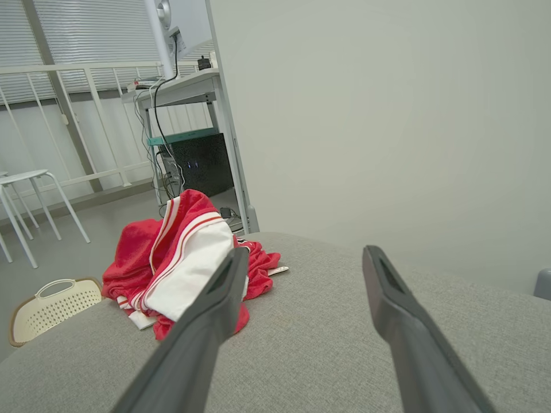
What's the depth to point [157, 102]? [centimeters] 175.5 cm
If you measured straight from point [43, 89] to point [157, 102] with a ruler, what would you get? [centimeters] 141.3 cm
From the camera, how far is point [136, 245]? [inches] 14.9 in
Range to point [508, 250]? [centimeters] 55.0 cm
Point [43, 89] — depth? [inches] 96.6 in
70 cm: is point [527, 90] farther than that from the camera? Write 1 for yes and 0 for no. 0
